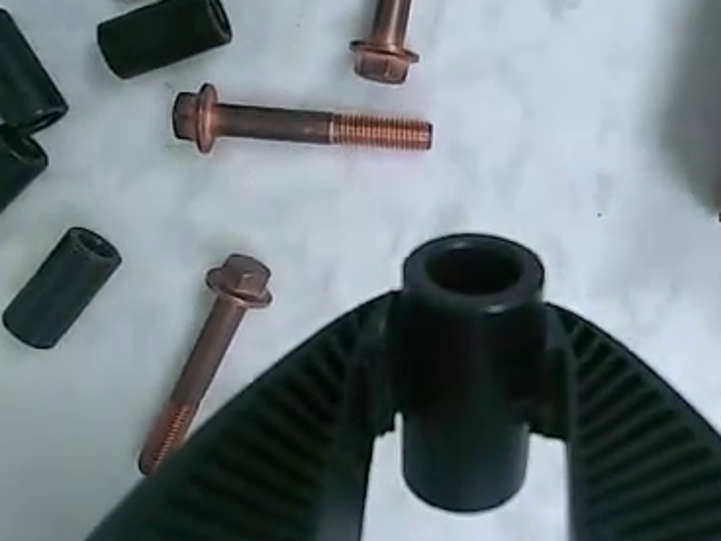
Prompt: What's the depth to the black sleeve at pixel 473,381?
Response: 0.122 metres.

